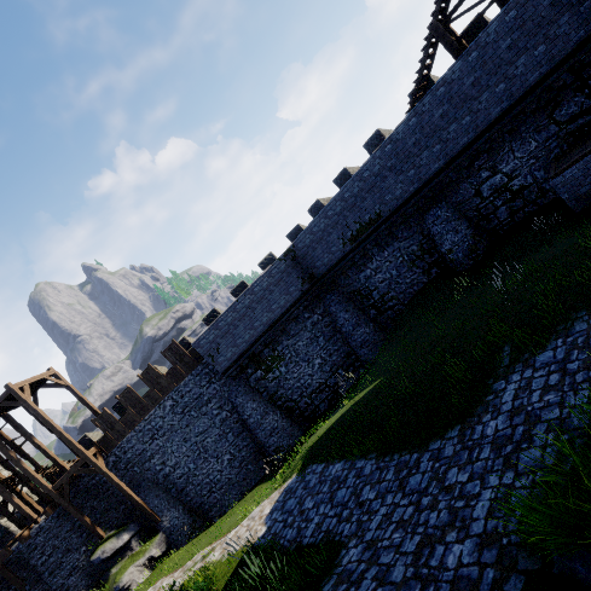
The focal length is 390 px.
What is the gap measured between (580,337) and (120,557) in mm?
26656

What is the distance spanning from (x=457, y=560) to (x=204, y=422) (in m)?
21.0

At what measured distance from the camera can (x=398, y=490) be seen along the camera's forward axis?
8462 mm

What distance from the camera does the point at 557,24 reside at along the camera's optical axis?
12226 millimetres

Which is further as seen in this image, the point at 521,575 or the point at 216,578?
the point at 216,578

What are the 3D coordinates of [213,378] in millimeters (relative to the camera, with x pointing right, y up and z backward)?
(-5066, -5242, -24430)

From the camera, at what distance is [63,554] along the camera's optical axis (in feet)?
77.1

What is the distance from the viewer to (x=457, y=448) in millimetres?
7966

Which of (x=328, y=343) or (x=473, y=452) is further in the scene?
(x=328, y=343)

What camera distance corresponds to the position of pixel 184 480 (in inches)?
974

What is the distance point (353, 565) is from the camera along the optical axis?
733 cm

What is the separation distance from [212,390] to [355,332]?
9725 mm

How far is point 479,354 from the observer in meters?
10.2

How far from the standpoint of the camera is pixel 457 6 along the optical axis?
15204mm

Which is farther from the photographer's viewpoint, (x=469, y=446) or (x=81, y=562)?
(x=81, y=562)

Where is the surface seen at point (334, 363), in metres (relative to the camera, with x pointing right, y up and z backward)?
(2.52, -4.31, -24.36)

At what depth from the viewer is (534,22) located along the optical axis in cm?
1249

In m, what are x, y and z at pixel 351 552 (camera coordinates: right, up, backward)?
(1.17, -5.32, -7.82)

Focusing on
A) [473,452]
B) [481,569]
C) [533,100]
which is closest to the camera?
[481,569]

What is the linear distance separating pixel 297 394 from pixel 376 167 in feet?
47.1

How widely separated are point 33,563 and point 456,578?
92.3ft

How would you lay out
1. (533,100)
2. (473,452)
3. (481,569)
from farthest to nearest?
(533,100)
(473,452)
(481,569)

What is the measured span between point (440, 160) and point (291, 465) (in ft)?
45.9
